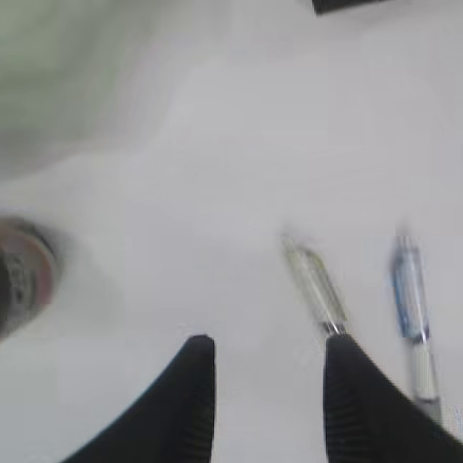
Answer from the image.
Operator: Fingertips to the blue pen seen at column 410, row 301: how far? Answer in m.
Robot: about 0.177m
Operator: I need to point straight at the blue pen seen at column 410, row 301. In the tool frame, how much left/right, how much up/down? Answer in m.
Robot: 0.077m to the right, then 0.060m down
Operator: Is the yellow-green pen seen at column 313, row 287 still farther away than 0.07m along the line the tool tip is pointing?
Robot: yes
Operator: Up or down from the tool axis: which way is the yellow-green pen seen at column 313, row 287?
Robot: down
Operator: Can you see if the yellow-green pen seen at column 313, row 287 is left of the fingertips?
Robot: no
